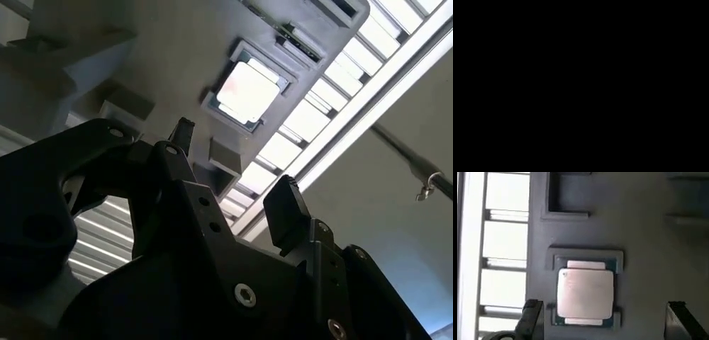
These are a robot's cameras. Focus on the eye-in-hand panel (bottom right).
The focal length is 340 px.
1. Could you tell me the width of the cpu at (x=585, y=292), in metres? Reply in plain English.
Close to 0.044 m.
2. From where this photo was taken, how far away is the cpu at (x=585, y=292), in metres? Reply in plain English.
Around 0.258 m.
